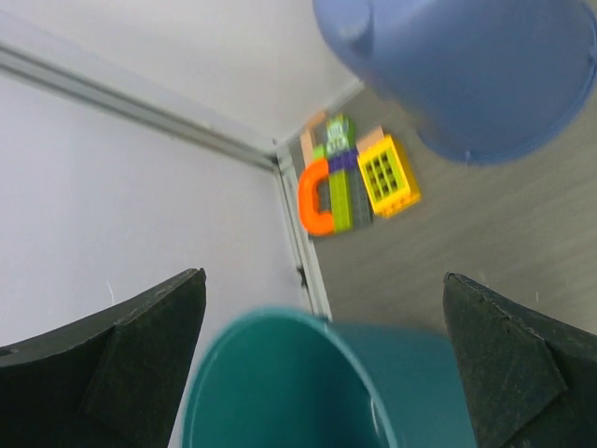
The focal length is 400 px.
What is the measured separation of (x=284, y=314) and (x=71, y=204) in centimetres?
33.8

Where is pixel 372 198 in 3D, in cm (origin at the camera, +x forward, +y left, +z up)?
(58.0, -10.8, 3.7)

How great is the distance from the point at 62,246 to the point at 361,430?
16.93 inches

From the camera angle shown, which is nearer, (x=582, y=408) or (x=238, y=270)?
(x=582, y=408)

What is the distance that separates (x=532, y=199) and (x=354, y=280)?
0.905 feet

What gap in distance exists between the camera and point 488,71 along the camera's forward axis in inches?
13.67

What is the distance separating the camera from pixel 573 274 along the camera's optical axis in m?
0.412

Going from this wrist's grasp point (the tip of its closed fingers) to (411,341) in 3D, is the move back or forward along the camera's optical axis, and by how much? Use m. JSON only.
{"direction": "forward", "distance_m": 0.234}

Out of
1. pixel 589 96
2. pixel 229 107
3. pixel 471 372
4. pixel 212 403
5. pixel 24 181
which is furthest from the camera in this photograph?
pixel 229 107

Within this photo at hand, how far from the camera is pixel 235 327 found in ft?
1.216

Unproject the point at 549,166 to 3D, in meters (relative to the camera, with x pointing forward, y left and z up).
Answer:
(0.447, -0.293, 0.067)

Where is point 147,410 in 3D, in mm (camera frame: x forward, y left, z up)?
(104, 38, -47)

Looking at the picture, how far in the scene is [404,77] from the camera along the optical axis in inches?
13.97

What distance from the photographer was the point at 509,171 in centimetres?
47.9

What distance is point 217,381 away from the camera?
393 millimetres

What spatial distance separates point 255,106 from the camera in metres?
0.708

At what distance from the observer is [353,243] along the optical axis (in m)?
0.630

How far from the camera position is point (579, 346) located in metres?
0.071

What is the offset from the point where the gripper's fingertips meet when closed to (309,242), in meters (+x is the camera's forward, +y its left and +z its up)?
(0.548, -0.010, -0.013)

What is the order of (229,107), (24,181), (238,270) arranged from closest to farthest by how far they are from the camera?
1. (24,181)
2. (238,270)
3. (229,107)

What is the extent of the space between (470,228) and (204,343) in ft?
1.265

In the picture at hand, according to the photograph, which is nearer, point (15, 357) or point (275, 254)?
point (15, 357)

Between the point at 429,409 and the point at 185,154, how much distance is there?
1.829ft

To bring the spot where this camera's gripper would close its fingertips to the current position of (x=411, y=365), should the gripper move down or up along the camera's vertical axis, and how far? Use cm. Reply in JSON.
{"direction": "down", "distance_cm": 9.5}

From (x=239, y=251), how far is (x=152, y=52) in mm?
320

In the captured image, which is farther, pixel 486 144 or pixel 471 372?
pixel 486 144

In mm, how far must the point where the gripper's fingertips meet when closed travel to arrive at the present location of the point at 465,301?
52
